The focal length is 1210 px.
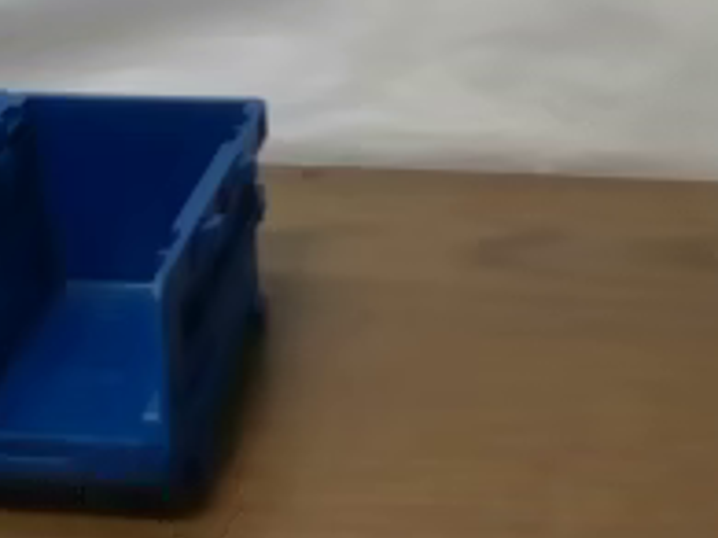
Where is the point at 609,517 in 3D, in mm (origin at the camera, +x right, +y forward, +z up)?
(80, 374, -80)

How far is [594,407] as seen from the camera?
43.1cm

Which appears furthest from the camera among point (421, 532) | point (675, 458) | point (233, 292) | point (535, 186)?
point (535, 186)

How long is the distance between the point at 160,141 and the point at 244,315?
8.0cm

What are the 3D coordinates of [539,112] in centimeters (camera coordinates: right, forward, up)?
(8.9, 59.3, 7.5)

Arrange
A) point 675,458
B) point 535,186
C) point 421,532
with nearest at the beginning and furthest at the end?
point 421,532 < point 675,458 < point 535,186

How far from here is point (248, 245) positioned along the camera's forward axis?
44.1 centimetres

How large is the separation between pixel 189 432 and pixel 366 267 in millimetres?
180

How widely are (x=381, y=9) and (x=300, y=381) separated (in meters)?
0.21

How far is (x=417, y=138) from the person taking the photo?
0.61 metres

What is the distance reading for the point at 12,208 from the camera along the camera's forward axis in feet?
1.52

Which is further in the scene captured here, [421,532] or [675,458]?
[675,458]

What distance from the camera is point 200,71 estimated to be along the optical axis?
0.60 metres

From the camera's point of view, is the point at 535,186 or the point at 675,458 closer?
the point at 675,458

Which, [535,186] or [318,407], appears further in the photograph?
[535,186]

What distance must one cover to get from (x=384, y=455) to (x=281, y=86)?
0.825 feet

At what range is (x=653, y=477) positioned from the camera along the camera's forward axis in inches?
15.42

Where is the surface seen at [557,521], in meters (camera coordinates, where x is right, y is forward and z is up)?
(0.063, 0.373, -0.080)

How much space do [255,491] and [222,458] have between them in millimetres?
23

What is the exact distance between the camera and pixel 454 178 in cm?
61.2

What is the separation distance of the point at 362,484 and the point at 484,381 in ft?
0.25

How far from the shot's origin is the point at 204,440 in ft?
1.28

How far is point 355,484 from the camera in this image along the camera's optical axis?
0.39 meters
